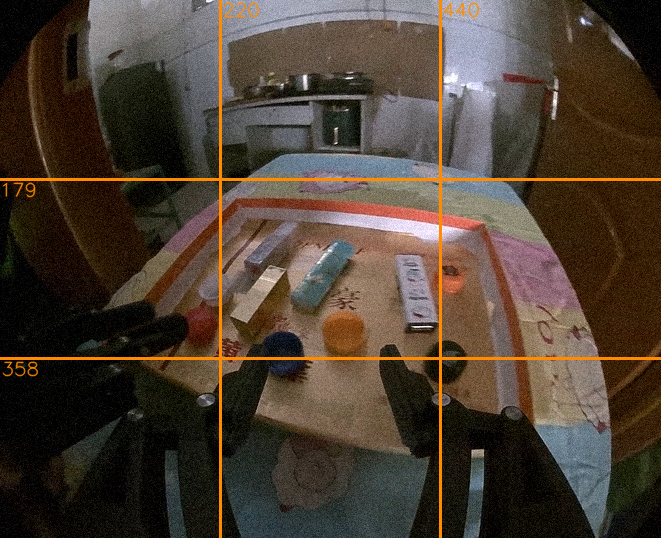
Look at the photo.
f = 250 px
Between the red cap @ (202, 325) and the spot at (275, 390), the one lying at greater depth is the red cap @ (202, 325).
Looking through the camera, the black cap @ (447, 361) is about 15.1 cm away.
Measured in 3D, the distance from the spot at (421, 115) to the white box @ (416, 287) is 193.2 cm.
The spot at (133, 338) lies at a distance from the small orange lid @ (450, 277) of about 23.3 cm.
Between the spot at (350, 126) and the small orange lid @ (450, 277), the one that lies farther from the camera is the spot at (350, 126).
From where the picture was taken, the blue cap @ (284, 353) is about 16.9 cm away.
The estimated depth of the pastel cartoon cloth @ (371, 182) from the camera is 39.3 cm.
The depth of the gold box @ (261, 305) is 19.0 cm.
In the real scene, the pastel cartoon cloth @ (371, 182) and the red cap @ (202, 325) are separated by 33.7 cm, point to point.
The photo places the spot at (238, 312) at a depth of 18.4 cm.
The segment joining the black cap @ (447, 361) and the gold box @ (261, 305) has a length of 14.0 cm.
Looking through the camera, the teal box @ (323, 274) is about 21.5 cm away.
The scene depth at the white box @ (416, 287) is 19.8 cm.
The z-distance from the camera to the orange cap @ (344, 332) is 17.7 cm.
